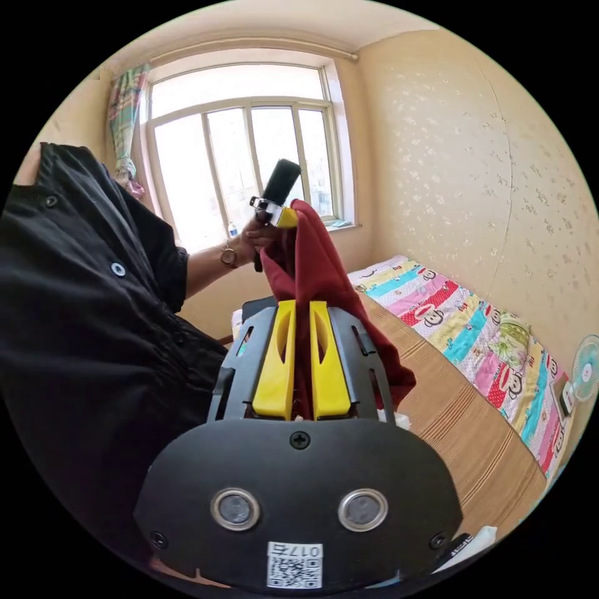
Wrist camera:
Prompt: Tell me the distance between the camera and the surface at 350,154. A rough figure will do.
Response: From the lens, the surface at 350,154 is about 1.4 meters away.

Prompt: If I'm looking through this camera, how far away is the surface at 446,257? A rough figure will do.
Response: In this image, the depth of the surface at 446,257 is roughly 1.3 meters.

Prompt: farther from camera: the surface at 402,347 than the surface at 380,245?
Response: Nope.

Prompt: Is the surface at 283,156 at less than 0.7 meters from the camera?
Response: Nope.

